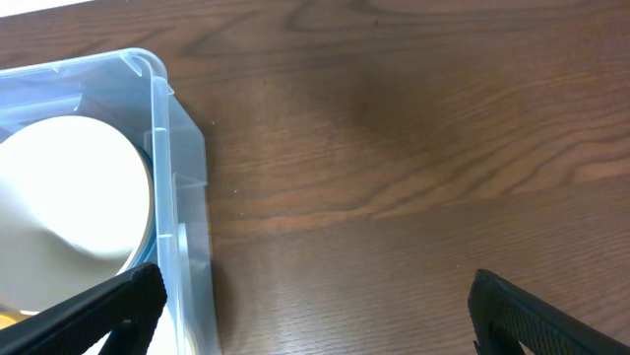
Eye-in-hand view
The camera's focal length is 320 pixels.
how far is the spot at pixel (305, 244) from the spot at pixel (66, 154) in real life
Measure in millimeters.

252

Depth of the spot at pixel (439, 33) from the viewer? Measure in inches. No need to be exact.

15

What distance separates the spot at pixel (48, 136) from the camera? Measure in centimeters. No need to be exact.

29

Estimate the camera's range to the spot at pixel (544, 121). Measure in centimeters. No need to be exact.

36

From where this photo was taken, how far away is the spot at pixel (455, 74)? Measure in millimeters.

379

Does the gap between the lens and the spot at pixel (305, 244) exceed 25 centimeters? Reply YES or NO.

YES

